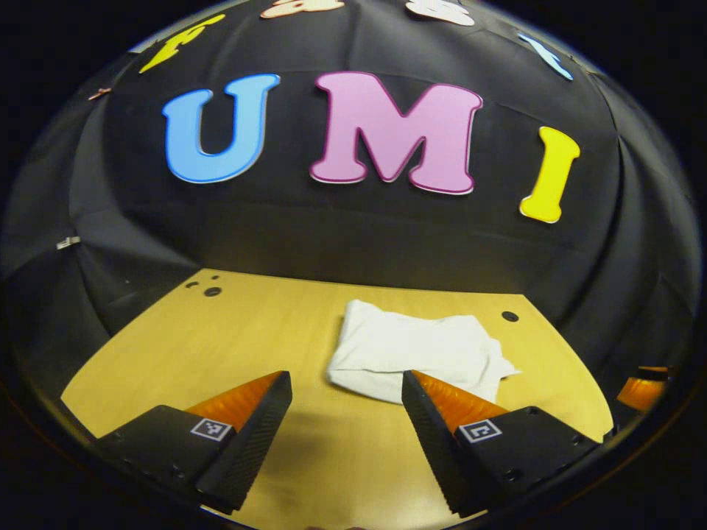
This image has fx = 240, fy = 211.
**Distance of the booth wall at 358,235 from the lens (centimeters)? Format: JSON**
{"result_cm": 54}

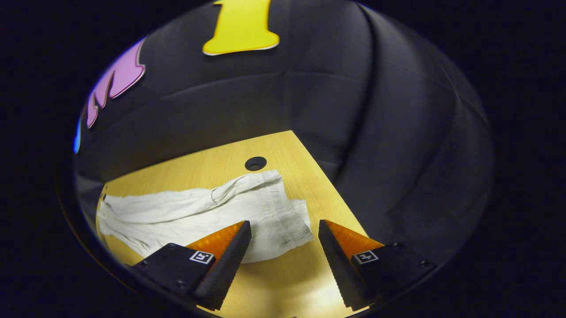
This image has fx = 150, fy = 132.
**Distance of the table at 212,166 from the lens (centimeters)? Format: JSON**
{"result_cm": 33}

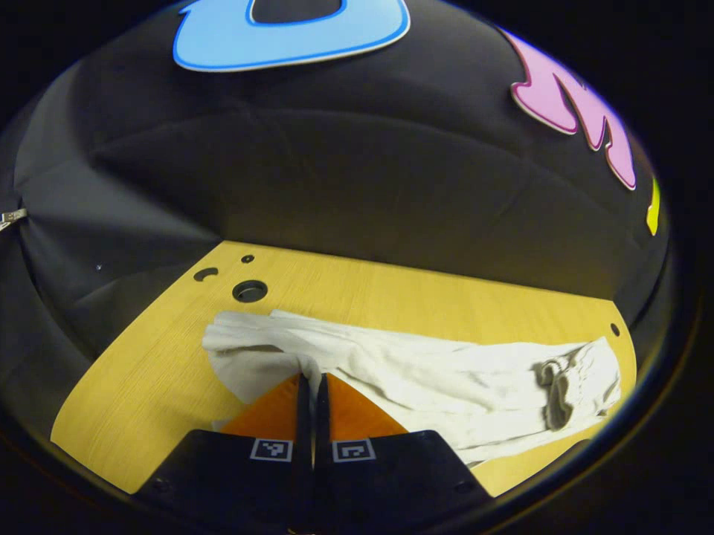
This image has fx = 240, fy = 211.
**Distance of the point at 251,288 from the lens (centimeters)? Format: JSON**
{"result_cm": 31}

